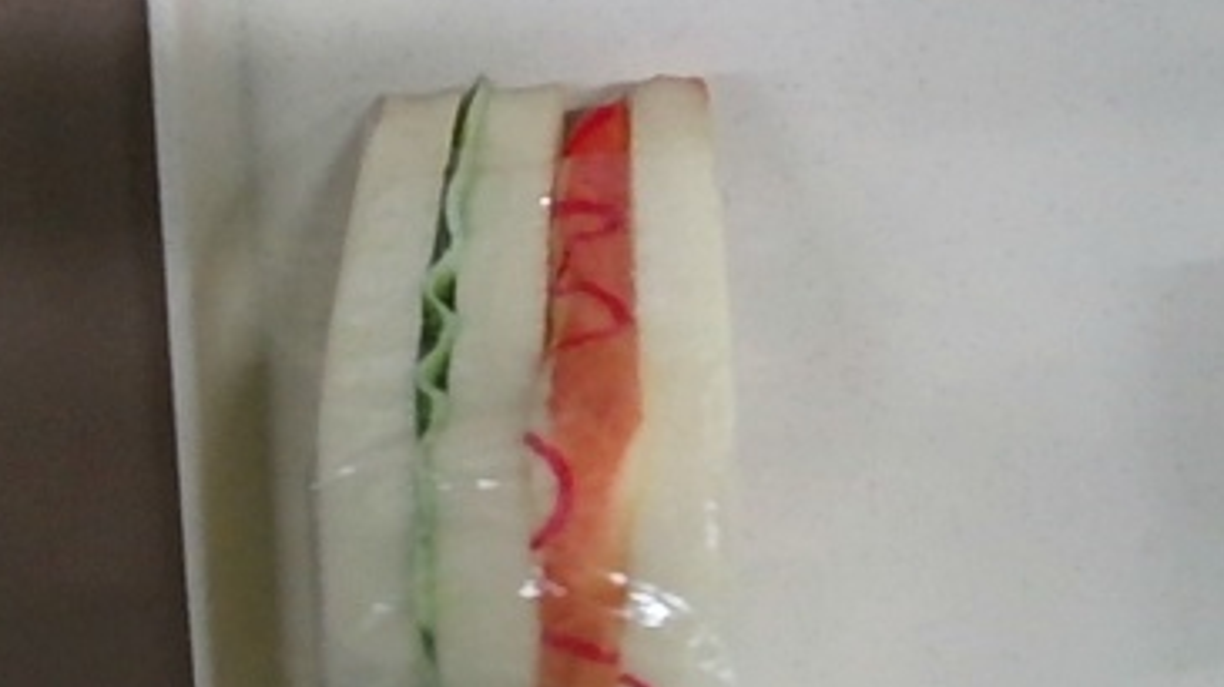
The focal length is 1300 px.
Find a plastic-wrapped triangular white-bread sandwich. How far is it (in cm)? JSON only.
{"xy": [524, 387], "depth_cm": 14.1}
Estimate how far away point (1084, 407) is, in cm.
21.7
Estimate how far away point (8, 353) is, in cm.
19.4
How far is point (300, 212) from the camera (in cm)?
19.3
